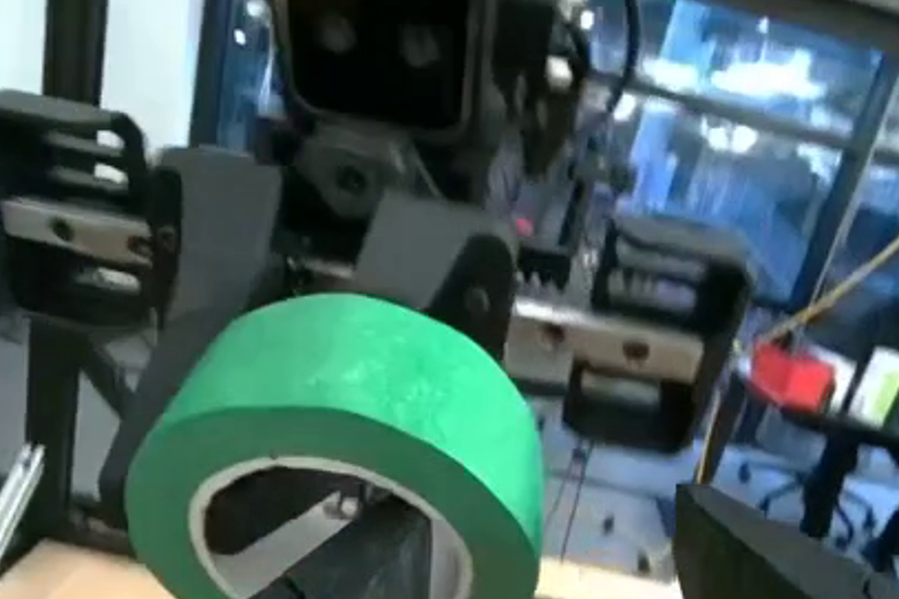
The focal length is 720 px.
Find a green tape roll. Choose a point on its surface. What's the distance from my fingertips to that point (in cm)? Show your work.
Where the fingertips would meet: pixel (564, 507), depth ≈ 10.9 cm
Green tape roll: pixel (336, 385), depth ≈ 9.5 cm
Forward = object depth - fingertip depth = 9.5 - 10.9 = -1.4 cm
Right of the fingertips ≈ -3.2 cm
Down from the fingertips ≈ -1.9 cm
Total distance = √(forward² + right² + down²) = √((-1.4)² + (-3.2)² + (-1.9)²) = 4.0 cm
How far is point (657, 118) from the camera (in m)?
3.545
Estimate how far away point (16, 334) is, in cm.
309.3
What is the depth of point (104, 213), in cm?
18.5
